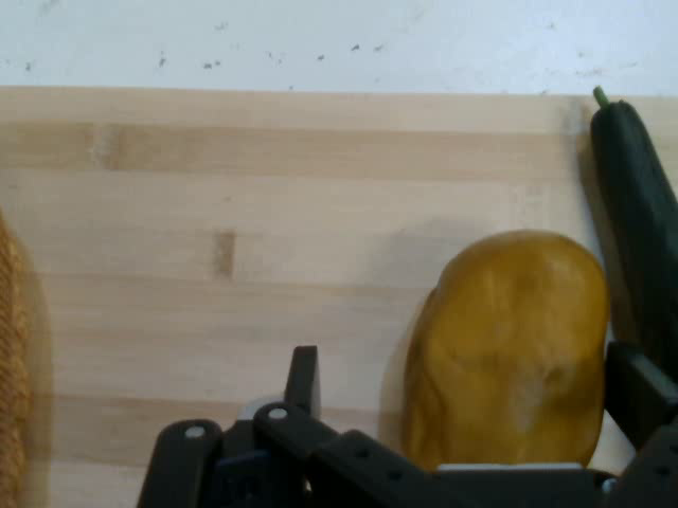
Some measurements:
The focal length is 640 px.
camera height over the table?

237 mm

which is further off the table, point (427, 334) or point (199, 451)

point (199, 451)

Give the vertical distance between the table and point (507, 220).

0 mm

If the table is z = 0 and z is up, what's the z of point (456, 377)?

46 mm

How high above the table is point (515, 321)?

49 mm

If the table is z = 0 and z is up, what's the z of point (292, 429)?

112 mm

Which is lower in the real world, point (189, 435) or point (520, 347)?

point (520, 347)

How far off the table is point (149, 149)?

0 mm

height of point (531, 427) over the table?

50 mm

